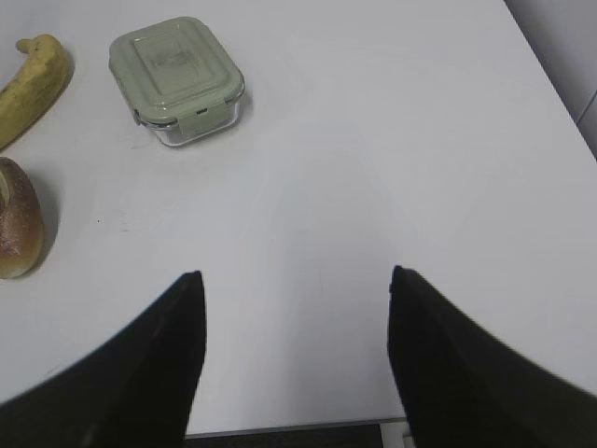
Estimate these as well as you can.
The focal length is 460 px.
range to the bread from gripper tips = 33.5 centimetres.
